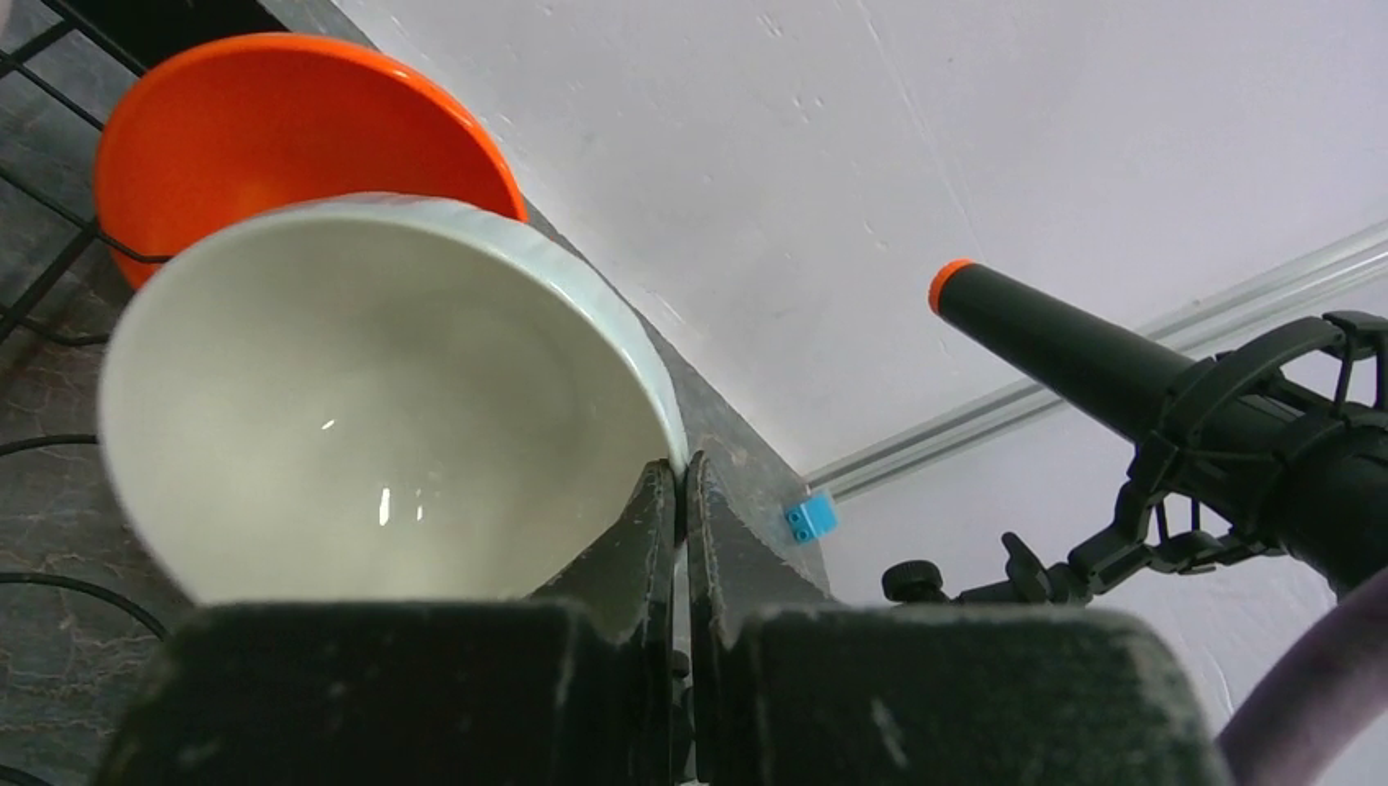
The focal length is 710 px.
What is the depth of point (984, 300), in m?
0.326
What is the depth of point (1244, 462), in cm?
20.3
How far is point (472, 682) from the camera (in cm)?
3.2
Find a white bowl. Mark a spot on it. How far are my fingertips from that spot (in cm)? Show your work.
Where the fingertips would meet: pixel (683, 475), depth ≈ 15.0 cm
White bowl: pixel (392, 413), depth ≈ 18.1 cm
Forward = object depth - fingertip depth = 18.1 - 15.0 = 3.1 cm
Right of the fingertips ≈ -7.5 cm
Down from the fingertips ≈ -1.2 cm
Total distance = sqrt(forward^2 + right^2 + down^2) = sqrt(3.1^2 + (-7.5)^2 + (-1.2)^2) = 8.2 cm
